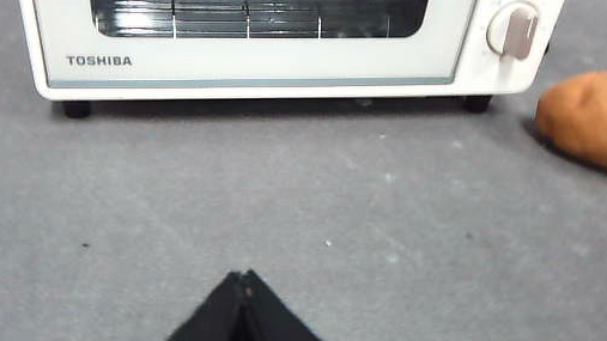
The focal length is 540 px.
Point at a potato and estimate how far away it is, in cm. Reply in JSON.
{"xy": [582, 119], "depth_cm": 37.0}
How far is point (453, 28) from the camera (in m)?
0.383
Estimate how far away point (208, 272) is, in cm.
28.1
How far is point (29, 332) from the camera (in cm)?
24.6
